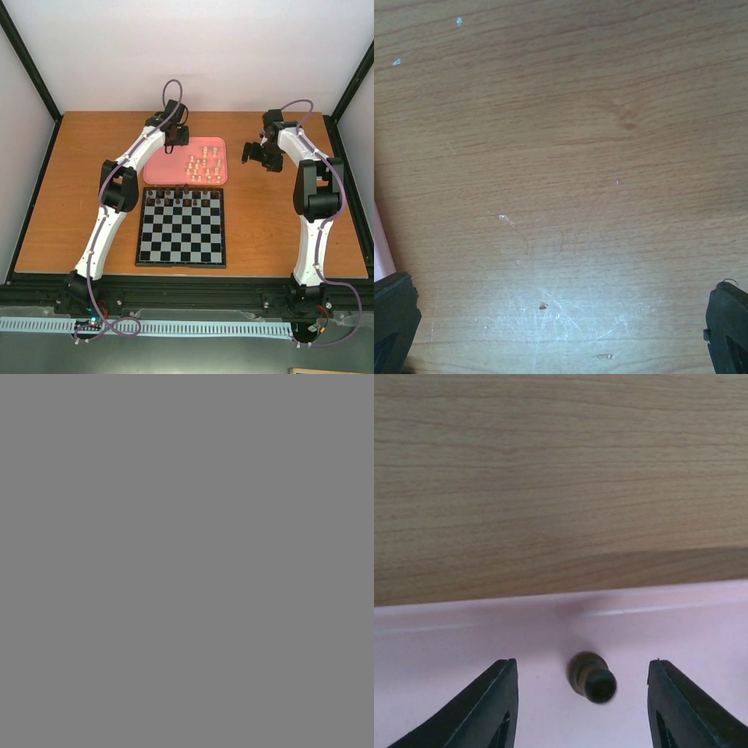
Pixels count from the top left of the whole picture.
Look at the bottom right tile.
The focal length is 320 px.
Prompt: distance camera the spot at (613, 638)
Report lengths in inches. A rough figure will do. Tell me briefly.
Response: The spot at (613, 638) is at a depth of 5 inches.

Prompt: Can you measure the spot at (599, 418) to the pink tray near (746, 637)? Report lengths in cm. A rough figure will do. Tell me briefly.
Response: The spot at (599, 418) and the pink tray near (746, 637) sit about 12 centimeters from each other.

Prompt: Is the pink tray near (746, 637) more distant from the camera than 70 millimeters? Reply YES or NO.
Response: YES

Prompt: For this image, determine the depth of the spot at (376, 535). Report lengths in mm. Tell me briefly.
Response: Measured from the camera, the spot at (376, 535) is 124 millimeters away.

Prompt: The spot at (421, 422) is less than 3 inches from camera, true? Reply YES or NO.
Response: NO

